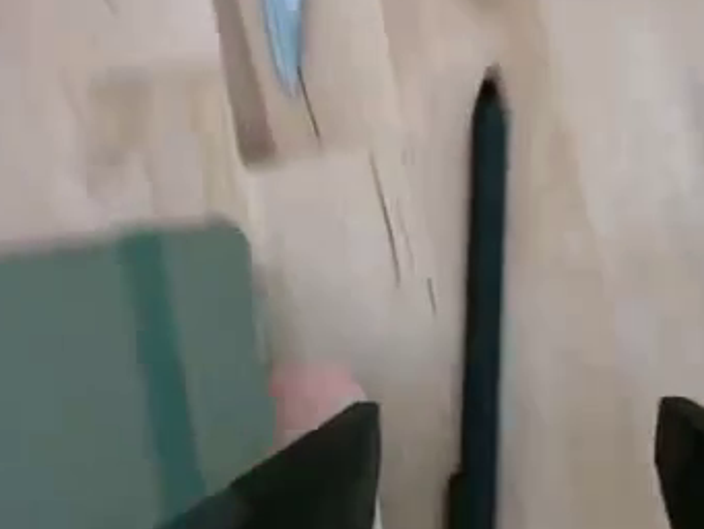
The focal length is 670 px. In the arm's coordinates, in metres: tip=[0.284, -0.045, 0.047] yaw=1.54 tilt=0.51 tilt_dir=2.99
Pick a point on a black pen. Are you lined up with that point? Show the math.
Black pen: at (477, 348)
Going straight down, the gripper lands at: (480, 420)
Gap right in the image ≈ -0.001 m
Gap up in the image ≈ 0.019 m
Image right, in the arm's axes = (cos(yaw), sin(yaw)) = (cos(1.54), sin(1.54)) = (0.031, 1.000)
Image up, in the arm's axes = (-sin(yaw), cos(yaw)) = (-1.000, 0.031)
Move = gap right × image right + gap up × image up = -0.001 × (0.031, 1.000) + 0.019 × (-1.000, 0.031) = (-0.019, 0.000) m
Goal = tip + move = (0.284, -0.045) + (-0.019, 0.000) = (0.265, -0.045) m
Length of the move = √((-0.019)² + 0.000²) = 0.019 m
Lined up (within 0.02 m)? 0.019 < 0.02, so yes
